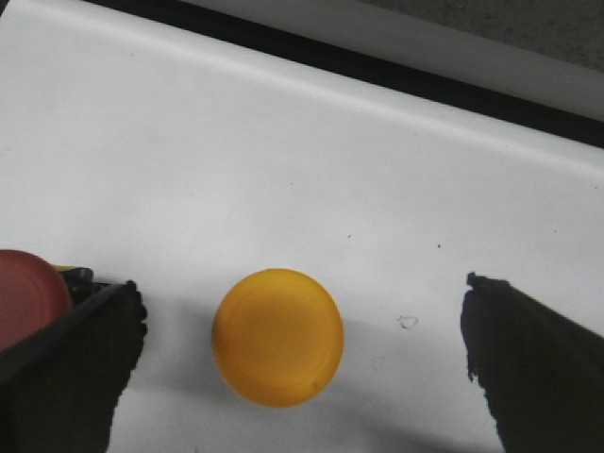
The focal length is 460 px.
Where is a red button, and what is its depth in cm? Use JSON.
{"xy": [34, 294], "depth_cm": 12.8}
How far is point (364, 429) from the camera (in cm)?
19.6
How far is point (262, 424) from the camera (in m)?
0.19
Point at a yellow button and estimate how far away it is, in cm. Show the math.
Pixel: (277, 335)
Opposite edges: (277, 269), (277, 406)
Apparent size = 406 - 269 = 137 px
Actual size ≈ 3.8 cm
Depth = focal length × actual size / apparent size = 460 × 3.8 / 137 = 12.8 cm
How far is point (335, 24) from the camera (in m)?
0.22
